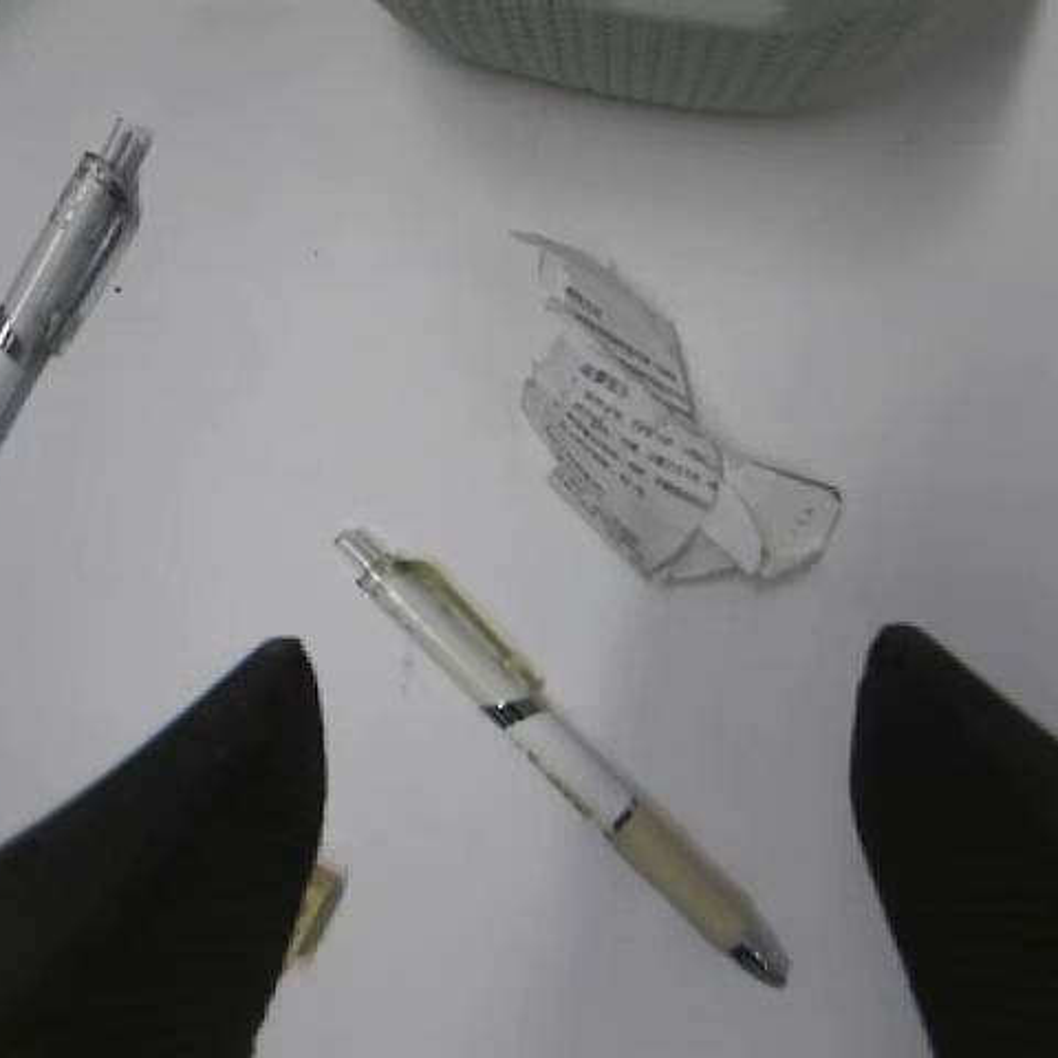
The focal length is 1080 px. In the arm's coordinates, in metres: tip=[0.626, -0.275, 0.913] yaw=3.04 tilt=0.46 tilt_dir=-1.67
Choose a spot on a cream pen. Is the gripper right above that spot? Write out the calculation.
Cream pen: pixel (558, 752)
Going straight down, the gripper lands at: (582, 611)
Offset right in the picture ≈ -0.006 m
Offset up in the picture ≈ -0.032 m
Picture right, in the arm's axes = (cos(yaw), sin(yaw)) = (cos(3.04), sin(3.04)) = (-0.995, 0.101)
Picture up, in the arm's axes = (-sin(yaw), cos(yaw)) = (-0.101, -0.995)
Move = offset right × picture right + offset up × picture up = -0.006 × (-0.995, 0.101) + (-0.032) × (-0.101, -0.995) = (0.009, 0.031) m
New position = tip + move = (0.626, -0.275) + (0.009, 0.031) = (0.635, -0.244) m
Length of the move = √(0.009² + 0.031²) = 0.032 m
Lined up (within 0.02 m)? 0.032 ≥ 0.02, so no
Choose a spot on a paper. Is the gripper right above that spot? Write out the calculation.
Paper: pixel (644, 441)
Going straight down, the gripper lands at: (582, 611)
Offset right in the picture ≈ 0.013 m
Offset up in the picture ≈ 0.039 m
Picture right, in the arm's axes = (cos(yaw), sin(yaw)) = (cos(3.04), sin(3.04)) = (-0.995, 0.101)
Picture up, in the arm's axes = (-sin(yaw), cos(yaw)) = (-0.101, -0.995)
Move = offset right × picture right + offset up × picture up = 0.013 × (-0.995, 0.101) + 0.039 × (-0.101, -0.995) = (-0.017, -0.037) m
New position = tip + move = (0.626, -0.275) + (-0.017, -0.037) = (0.609, -0.312) m
Length of the move = √((-0.017)² + (-0.037)²) = 0.041 m
Lined up (within 0.02 m)? 0.041 ≥ 0.02, so no
